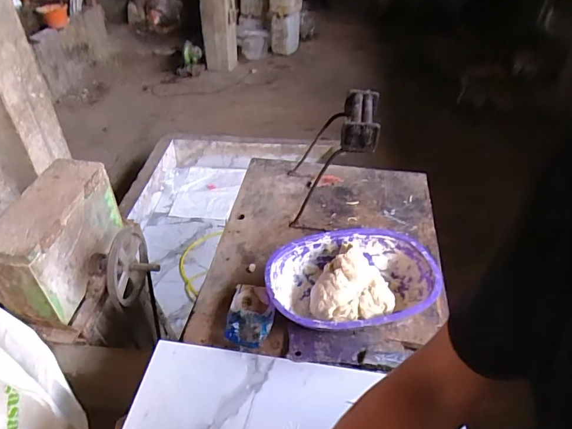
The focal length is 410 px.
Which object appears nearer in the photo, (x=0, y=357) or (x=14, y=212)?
(x=0, y=357)

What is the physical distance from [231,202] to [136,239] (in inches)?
52.55

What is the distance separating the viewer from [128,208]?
2145 millimetres

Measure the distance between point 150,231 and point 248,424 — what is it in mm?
1669

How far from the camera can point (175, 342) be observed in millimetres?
701

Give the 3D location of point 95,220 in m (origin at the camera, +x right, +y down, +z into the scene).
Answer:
(-0.498, 0.015, 1.048)

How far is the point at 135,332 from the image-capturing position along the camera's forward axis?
4.027ft

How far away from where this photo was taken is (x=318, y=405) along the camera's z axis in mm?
628

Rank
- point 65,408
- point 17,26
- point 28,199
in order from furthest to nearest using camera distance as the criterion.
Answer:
point 17,26 → point 28,199 → point 65,408

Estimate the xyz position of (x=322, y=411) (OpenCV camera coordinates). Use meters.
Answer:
(0.055, 0.298, 0.619)

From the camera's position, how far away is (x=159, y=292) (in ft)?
6.311

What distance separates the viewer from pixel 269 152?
2474 mm

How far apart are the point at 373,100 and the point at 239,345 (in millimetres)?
574

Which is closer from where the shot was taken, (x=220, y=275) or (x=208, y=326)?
(x=208, y=326)

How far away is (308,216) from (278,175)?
7.30 inches

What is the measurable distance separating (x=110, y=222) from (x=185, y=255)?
91.9cm

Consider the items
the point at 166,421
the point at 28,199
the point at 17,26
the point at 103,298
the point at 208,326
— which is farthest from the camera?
the point at 17,26

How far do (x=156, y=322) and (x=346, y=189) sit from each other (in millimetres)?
730

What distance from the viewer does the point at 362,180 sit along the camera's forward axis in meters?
1.085

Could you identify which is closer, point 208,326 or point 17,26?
point 208,326

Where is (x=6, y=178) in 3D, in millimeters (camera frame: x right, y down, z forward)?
(-1202, -155, 1704)

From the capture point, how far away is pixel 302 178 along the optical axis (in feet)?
3.637

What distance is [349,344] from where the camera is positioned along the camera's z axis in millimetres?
713
